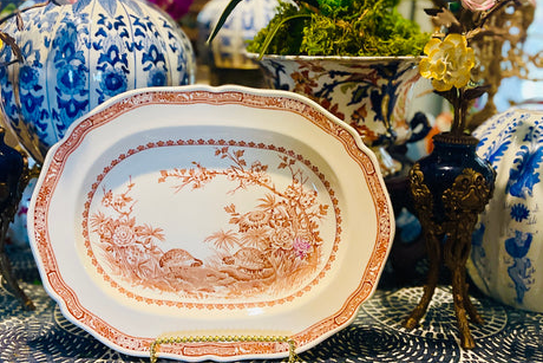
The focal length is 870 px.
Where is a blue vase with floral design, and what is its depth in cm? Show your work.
Location: (85, 58)
Edge pixels: (0, 103), (168, 15)
Size in pixels = √((168 − 0)² + (103 − 15)²) = 190 px
Actual size ≈ 21.8 cm
Depth = focal length × actual size / size in pixels = 870 × 21.8 / 190 = 99.8 cm
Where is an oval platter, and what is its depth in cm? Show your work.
Location: (209, 225)
Edge pixels: (28, 221), (393, 225)
Size in pixels = √((393 − 28)² + (225 − 221)²) = 365 px
Actual size ≈ 39.0 cm
Depth = focal length × actual size / size in pixels = 870 × 39.0 / 365 = 93.0 cm
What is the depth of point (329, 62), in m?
0.97
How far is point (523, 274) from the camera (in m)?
0.97
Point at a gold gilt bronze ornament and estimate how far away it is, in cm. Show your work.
Location: (451, 220)
Edge pixels: (451, 135), (463, 348)
Size in pixels = √((463 − 451)² + (348 − 135)²) = 213 px
Actual size ≈ 22.4 cm
Depth = focal length × actual size / size in pixels = 870 × 22.4 / 213 = 91.5 cm
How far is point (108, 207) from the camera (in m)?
0.94
